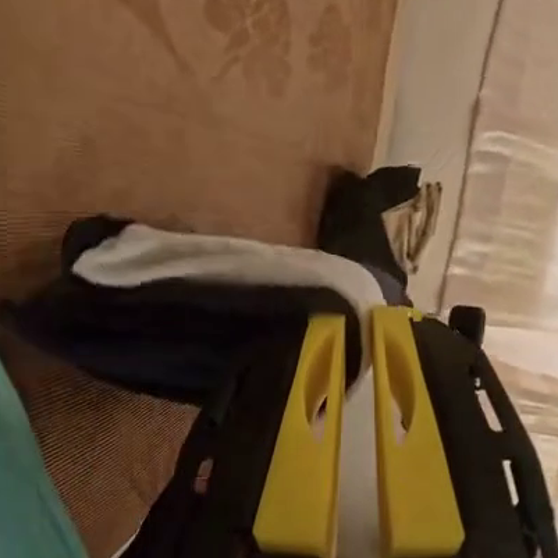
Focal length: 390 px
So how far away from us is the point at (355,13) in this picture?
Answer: ~61.3cm
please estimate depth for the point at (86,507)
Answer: ~23.9cm
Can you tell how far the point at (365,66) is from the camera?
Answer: ~72.1cm
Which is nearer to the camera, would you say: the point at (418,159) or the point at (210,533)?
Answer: the point at (210,533)
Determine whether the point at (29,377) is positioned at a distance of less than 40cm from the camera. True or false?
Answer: true
